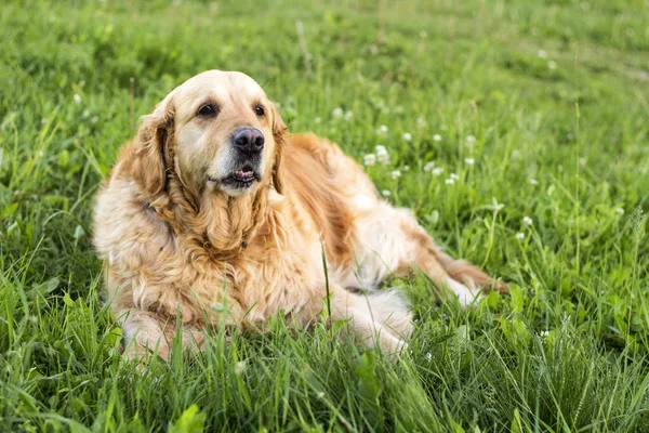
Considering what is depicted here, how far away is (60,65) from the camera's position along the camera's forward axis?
4980 mm

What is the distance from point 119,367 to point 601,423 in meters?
1.49

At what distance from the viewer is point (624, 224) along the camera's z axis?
153 inches

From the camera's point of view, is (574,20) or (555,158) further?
(574,20)

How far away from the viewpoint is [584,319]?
305 cm

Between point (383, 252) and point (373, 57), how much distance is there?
3.39 m

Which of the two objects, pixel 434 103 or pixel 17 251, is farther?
pixel 434 103

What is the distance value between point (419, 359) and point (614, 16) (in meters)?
8.79

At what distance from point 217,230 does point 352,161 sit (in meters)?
1.53

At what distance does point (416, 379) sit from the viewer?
2107 millimetres

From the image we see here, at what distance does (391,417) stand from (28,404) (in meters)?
1.03

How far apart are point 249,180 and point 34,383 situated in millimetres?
1101

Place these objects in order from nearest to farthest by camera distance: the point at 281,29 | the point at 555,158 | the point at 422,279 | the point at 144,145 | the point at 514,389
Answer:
the point at 514,389 → the point at 144,145 → the point at 422,279 → the point at 555,158 → the point at 281,29

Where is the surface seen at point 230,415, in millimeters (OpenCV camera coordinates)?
(-273, 580, 1993)

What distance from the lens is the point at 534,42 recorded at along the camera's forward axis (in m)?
8.57

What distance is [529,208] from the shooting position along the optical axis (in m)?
3.95

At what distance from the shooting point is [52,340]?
92.5 inches

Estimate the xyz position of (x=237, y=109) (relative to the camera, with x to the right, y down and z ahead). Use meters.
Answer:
(-0.36, -0.44, 2.79)

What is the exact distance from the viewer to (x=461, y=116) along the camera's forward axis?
5109 mm

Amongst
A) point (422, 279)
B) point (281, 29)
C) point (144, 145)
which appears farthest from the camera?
point (281, 29)

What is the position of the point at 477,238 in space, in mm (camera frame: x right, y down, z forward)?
(831, 120, 3703)

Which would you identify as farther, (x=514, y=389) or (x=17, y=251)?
(x=17, y=251)

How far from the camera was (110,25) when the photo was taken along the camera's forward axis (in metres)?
5.60
